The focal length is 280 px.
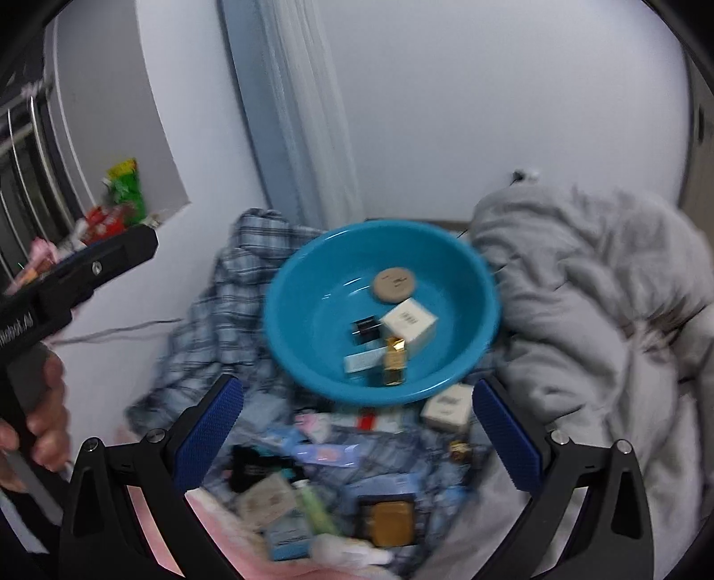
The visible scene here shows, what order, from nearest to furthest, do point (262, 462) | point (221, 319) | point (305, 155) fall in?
point (262, 462)
point (221, 319)
point (305, 155)

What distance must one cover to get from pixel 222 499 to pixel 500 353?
0.428m

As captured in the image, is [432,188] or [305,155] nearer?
[305,155]

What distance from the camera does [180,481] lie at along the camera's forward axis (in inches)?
2.17

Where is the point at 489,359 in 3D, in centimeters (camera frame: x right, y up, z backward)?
(18.3, -8.4, -33.8)

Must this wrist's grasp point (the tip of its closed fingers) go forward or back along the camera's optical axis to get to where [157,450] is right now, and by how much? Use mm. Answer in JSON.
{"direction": "back", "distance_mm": 73}

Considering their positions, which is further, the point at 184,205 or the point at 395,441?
the point at 184,205

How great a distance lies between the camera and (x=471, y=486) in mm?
244

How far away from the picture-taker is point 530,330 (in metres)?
0.285

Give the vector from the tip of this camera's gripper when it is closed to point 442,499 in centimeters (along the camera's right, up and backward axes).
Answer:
(9.3, -18.3, -9.8)

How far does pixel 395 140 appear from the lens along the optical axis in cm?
119.7

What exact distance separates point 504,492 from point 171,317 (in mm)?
749

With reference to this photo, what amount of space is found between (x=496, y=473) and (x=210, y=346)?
0.434 meters

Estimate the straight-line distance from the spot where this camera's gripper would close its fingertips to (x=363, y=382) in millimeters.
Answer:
284

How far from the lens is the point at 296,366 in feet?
1.073

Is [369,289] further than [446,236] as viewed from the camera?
Yes

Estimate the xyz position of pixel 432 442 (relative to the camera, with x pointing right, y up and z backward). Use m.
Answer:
(0.099, -0.188, -0.311)

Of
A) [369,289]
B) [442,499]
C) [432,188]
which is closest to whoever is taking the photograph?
[442,499]

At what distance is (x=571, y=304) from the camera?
0.860 feet

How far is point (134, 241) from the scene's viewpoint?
0.095m

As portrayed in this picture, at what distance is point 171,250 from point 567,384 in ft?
2.642

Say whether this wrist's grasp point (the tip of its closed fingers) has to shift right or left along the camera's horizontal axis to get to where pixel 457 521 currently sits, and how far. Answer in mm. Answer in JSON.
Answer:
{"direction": "right", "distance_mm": 101}

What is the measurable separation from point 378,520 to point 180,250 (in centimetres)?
71.1

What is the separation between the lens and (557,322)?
25.9cm

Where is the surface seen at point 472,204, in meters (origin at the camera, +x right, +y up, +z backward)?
(0.618, 0.495, -1.304)

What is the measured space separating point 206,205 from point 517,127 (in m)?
1.321

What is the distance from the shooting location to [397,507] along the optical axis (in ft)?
0.732
